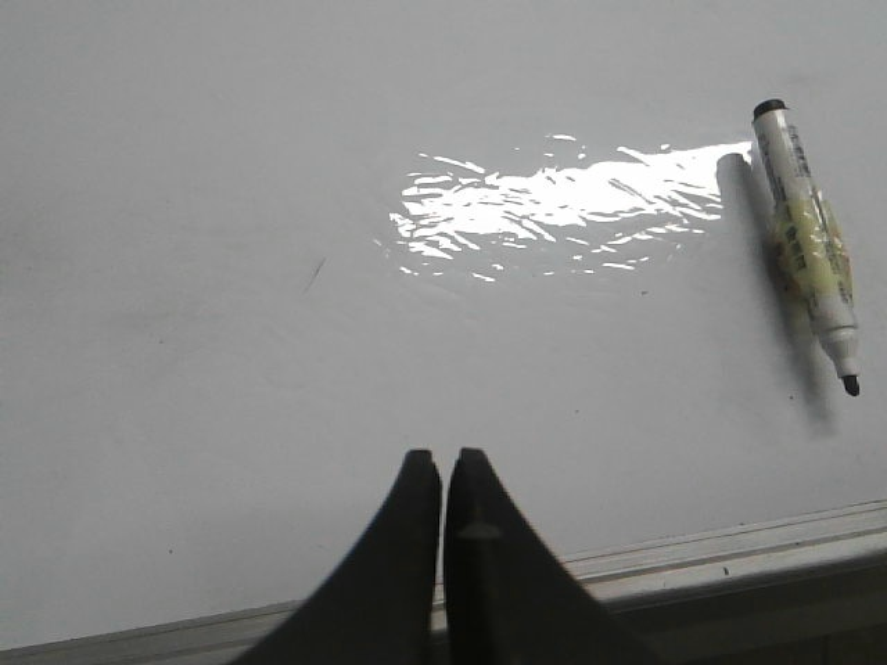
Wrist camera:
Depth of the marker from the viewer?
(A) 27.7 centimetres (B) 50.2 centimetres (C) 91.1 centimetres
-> A
